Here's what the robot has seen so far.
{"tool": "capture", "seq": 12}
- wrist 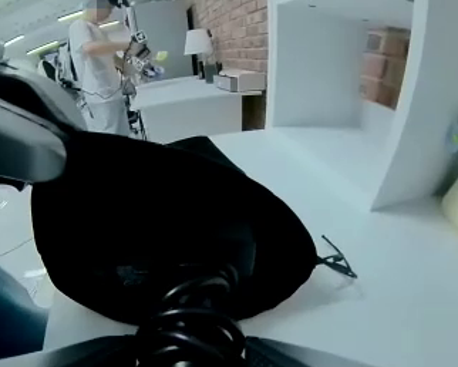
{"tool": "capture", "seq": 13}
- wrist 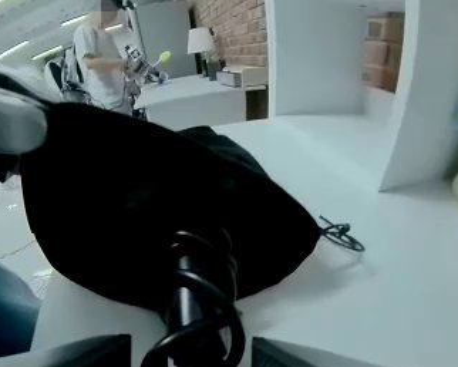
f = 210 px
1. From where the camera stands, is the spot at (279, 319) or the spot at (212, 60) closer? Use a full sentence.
Of the spot at (279, 319) and the spot at (212, 60), the shallower in depth is the spot at (279, 319).
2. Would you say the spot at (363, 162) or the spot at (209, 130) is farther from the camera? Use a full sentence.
Of the spot at (363, 162) and the spot at (209, 130), the one farther from the camera is the spot at (209, 130).
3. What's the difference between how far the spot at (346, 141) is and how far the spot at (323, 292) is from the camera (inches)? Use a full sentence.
Seen from the camera, the spot at (346, 141) lies further off than the spot at (323, 292) by about 8.4 inches.
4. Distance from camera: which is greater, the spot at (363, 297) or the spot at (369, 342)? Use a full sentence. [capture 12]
Of the spot at (363, 297) and the spot at (369, 342), the more remote from the camera is the spot at (363, 297).
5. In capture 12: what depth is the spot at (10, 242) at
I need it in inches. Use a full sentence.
Looking through the camera, the spot at (10, 242) is about 43.1 inches away.
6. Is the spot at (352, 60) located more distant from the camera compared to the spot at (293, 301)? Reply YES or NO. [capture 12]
YES.
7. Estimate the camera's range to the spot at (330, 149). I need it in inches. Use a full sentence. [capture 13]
The distance between the lens and the spot at (330, 149) is 12.8 inches.
